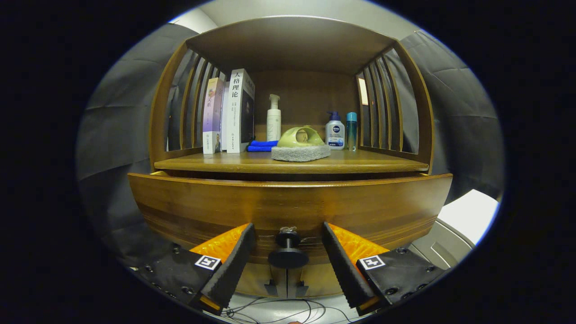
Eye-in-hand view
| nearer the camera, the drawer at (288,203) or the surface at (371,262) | the surface at (371,262) |
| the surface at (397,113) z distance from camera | 0.267 m |
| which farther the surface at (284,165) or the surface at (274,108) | the surface at (274,108) |
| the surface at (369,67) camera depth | 0.332 m |
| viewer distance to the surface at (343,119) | 0.500 m |
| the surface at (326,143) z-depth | 0.442 m |
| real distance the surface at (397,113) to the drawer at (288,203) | 0.349 m |
